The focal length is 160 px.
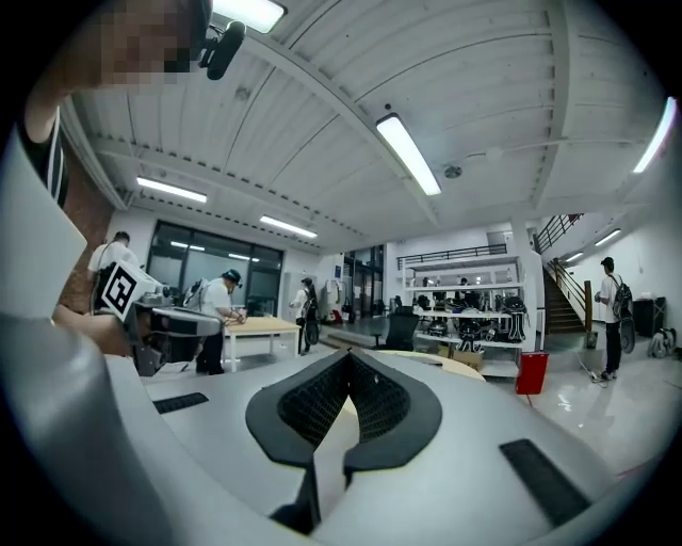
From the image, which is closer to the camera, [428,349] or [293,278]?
[428,349]

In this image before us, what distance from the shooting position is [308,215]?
2992mm

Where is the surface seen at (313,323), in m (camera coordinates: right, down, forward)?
(-0.723, 1.055, 3.145)

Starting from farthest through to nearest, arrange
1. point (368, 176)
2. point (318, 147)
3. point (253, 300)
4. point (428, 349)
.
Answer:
1. point (253, 300)
2. point (428, 349)
3. point (368, 176)
4. point (318, 147)

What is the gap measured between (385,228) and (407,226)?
53.6 cm

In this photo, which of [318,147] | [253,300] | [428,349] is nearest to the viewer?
[318,147]

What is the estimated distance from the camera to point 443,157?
1540 millimetres

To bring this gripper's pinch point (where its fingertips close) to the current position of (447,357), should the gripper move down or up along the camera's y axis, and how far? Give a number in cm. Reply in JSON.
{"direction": "down", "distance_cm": 121.2}

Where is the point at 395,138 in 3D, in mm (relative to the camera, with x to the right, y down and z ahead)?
(391, -1128, 1106)

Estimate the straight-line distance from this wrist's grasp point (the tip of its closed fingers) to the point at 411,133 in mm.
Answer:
2027

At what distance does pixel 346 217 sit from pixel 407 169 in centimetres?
173.8

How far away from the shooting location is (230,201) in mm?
2630

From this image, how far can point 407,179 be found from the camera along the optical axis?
1.794 metres

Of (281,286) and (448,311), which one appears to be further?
(281,286)

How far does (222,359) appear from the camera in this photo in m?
2.097

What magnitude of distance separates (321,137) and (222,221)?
3.419m

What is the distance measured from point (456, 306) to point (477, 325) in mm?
459

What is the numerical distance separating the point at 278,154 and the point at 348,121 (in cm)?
104.5

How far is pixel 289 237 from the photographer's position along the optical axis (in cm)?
458.2

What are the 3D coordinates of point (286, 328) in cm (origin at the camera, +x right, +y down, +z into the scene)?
(-86.9, 78.7, 206.0)

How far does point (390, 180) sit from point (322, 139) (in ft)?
3.614

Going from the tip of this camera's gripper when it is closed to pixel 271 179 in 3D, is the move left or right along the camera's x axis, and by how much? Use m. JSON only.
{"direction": "left", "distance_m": 1.182}

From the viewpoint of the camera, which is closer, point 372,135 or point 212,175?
point 372,135

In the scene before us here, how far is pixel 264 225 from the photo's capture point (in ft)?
12.405

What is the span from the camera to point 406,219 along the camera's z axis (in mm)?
3172

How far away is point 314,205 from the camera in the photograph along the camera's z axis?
9.314 ft

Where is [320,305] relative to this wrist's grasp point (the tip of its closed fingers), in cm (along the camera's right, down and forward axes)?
(-96.7, 107.5, 514.8)
